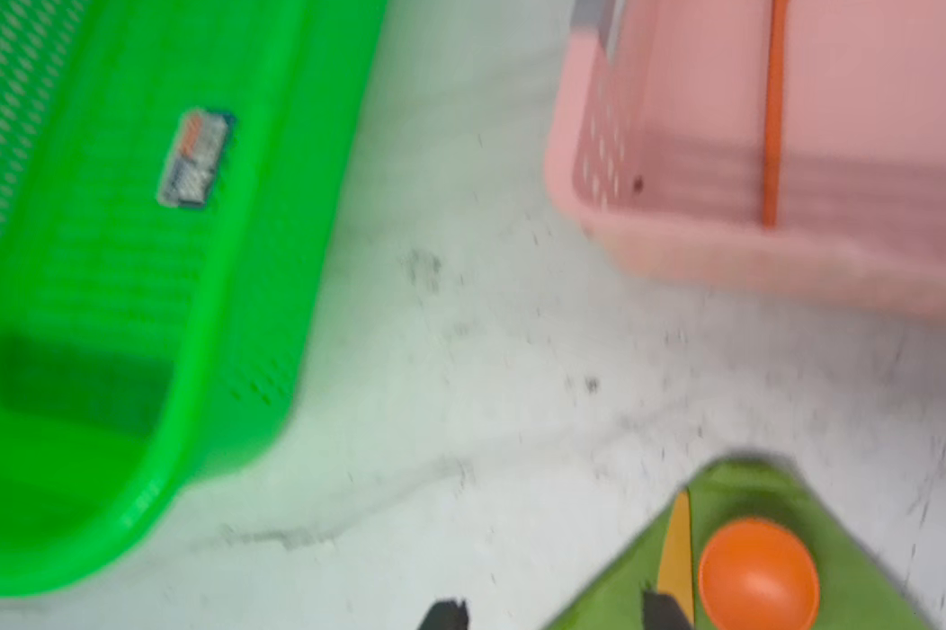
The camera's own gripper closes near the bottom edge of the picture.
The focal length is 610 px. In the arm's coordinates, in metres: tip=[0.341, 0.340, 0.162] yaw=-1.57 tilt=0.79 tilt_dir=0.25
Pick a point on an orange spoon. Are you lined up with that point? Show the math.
Orange spoon: pixel (760, 581)
Where the gripper would land, going straight down: (637, 535)
Gap right in the image: about 0.043 m
Gap up in the image: about -0.012 m
Image right, in the arm's axes = (cos(yaw), sin(yaw)) = (cos(-1.57), sin(-1.57)) = (0.001, -1.000)
Image up, in the arm's axes = (-sin(yaw), cos(yaw)) = (1.000, 0.001)
Move = gap right * image right + gap up * image up = 0.043 * (0.001, -1.000) + (-0.012) * (1.000, 0.001) = (-0.012, -0.043) m
Goal = tip + move = (0.341, 0.340) + (-0.012, -0.043) = (0.329, 0.297) m
Length of the move = sqrt((-0.012)^2 + (-0.043)^2) = 0.045 m
Lined up (within 0.02 m)? 0.045 >= 0.02, so no
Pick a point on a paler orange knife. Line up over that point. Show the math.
Paler orange knife: pixel (677, 545)
Where the gripper would land, going straight down: (637, 535)
Gap right in the image: about 0.015 m
Gap up in the image: about -0.003 m
Image right, in the arm's axes = (cos(yaw), sin(yaw)) = (cos(-1.57), sin(-1.57)) = (0.001, -1.000)
Image up, in the arm's axes = (-sin(yaw), cos(yaw)) = (1.000, 0.001)
Move = gap right * image right + gap up * image up = 0.015 * (0.001, -1.000) + (-0.003) * (1.000, 0.001) = (-0.003, -0.015) m
Goal = tip + move = (0.341, 0.340) + (-0.003, -0.015) = (0.338, 0.325) m
Length of the move = sqrt((-0.003)^2 + (-0.015)^2) = 0.015 m
Already lined up (within 0.02 m)? 0.015 < 0.02, so yes
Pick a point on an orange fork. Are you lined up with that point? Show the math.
Orange fork: pixel (778, 39)
Where the gripper would land, going straight down: (637, 535)
Gap right in the image: about 0.072 m
Gap up in the image: about 0.196 m
Image right, in the arm's axes = (cos(yaw), sin(yaw)) = (cos(-1.57), sin(-1.57)) = (0.001, -1.000)
Image up, in the arm's axes = (-sin(yaw), cos(yaw)) = (1.000, 0.001)
Move = gap right * image right + gap up * image up = 0.072 * (0.001, -1.000) + 0.196 * (1.000, 0.001) = (0.196, -0.072) m
Goal = tip + move = (0.341, 0.340) + (0.196, -0.072) = (0.537, 0.268) m
Length of the move = sqrt(0.196^2 + (-0.072)^2) = 0.209 m
Lined up (within 0.02 m)? 0.209 >= 0.02, so no
